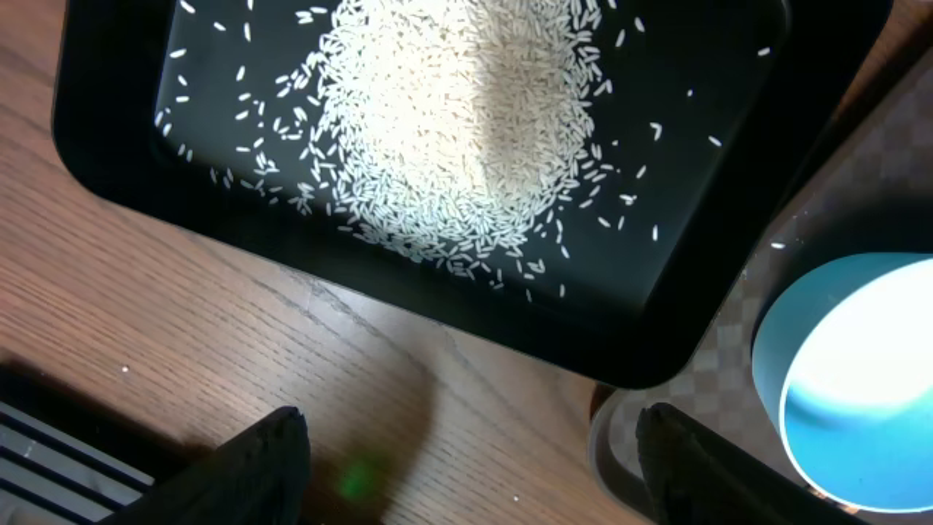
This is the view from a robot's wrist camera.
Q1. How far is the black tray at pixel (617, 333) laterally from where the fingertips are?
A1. 7.4cm to the right

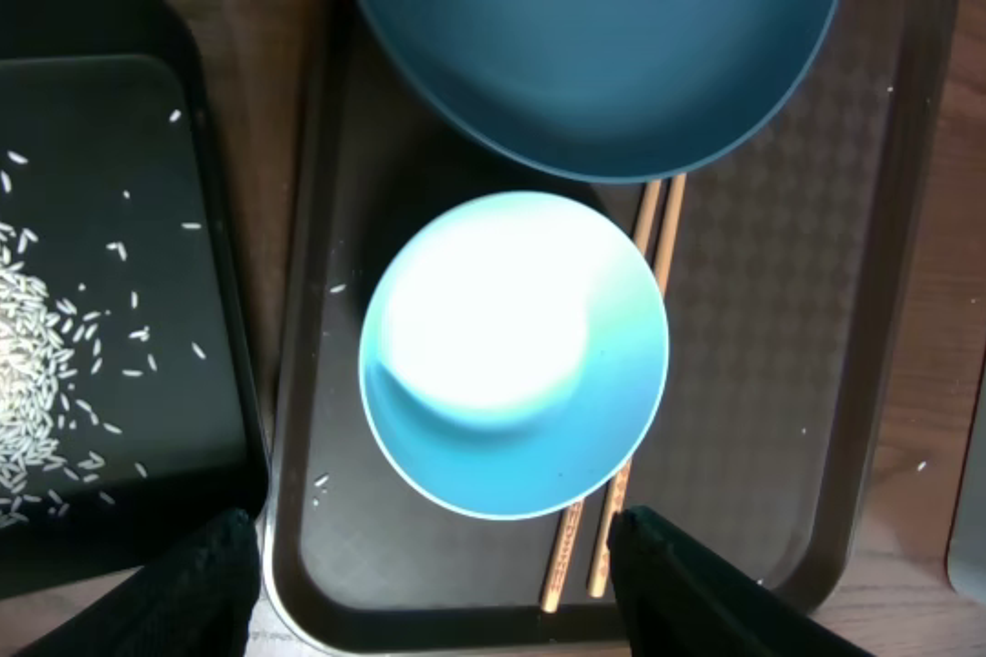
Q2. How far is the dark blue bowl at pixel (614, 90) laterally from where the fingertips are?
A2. 8.0cm to the right

